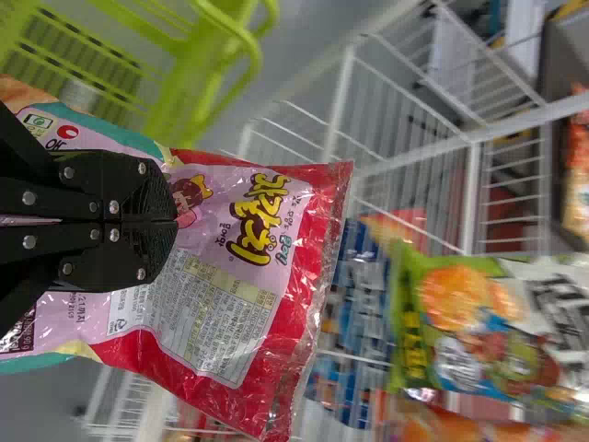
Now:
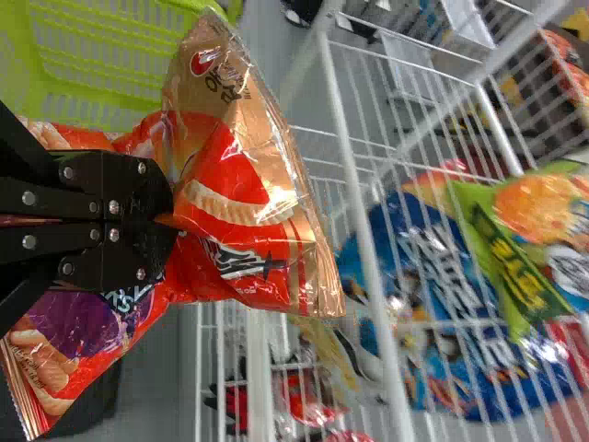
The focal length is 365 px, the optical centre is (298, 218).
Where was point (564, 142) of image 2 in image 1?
[542, 203]
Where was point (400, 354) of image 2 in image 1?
hidden
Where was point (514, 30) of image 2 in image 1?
[526, 115]
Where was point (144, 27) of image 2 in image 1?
out of view
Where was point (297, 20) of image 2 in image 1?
out of view
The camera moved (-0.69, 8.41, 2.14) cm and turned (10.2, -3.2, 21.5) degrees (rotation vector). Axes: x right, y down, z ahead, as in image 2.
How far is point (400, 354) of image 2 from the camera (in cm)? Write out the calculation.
Match in image 1: hidden, so can't triangulate
Estimated depth ≈ 42.6 cm
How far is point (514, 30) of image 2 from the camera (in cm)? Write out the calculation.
Match in image 1: (526, 115)
Lens distortion: small
Without the rotation = (526, 115) rotated by (-10.2, 3.2, -21.5) degrees = (500, 101)
Parallax in y = 101 − 30 = 71 px
Pixels from centre = 101 − 218 = -117 px
Depth = (focal length × move down − pixels from centre × move ahead) ÷ parallax = (365 × 8.41 − (-117) × 2.14) ÷ 71 = (3069.65 − (-250.38)) ÷ 71 = 3320.03 ÷ 71 = 46.8 cm
